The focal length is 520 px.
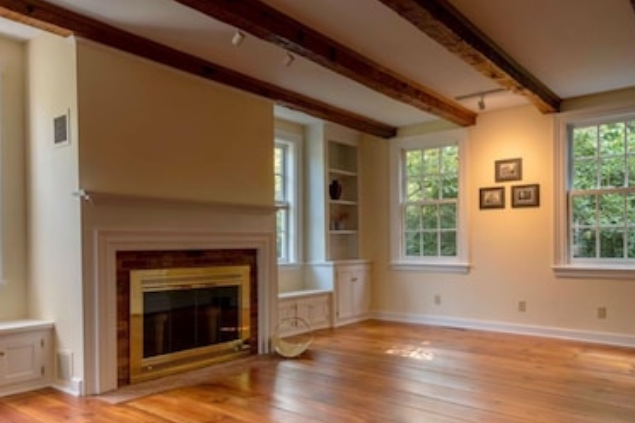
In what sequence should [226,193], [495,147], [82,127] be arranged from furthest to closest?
[495,147], [226,193], [82,127]

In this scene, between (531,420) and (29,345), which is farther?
(29,345)

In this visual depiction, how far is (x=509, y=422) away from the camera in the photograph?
2.89 m

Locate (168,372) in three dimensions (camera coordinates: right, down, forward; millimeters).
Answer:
(-1175, 1277, 4039)

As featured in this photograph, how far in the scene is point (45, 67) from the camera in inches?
156

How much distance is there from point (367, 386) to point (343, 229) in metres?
3.34

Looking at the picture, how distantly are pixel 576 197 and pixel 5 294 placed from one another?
5.31 m

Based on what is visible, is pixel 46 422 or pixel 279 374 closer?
pixel 46 422

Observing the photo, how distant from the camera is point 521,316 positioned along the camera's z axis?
18.7 feet

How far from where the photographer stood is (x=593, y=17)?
3.61 m

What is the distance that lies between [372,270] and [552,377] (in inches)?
131

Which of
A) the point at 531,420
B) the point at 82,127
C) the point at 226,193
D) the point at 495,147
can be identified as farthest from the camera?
the point at 495,147

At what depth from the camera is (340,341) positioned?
5.37m

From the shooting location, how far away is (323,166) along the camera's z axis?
6402mm

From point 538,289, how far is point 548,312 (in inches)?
10.8

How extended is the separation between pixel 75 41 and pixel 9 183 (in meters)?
1.22

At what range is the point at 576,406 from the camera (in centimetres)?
315

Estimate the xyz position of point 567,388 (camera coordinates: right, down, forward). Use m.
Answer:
(1.77, 1.25, 3.56)

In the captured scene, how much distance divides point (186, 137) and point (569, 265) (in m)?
4.02

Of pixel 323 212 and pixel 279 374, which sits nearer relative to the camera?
pixel 279 374

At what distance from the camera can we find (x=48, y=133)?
12.8 ft

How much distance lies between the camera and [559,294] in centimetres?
545

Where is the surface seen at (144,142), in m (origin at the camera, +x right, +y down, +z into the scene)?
(-1.28, -0.50, 3.99)
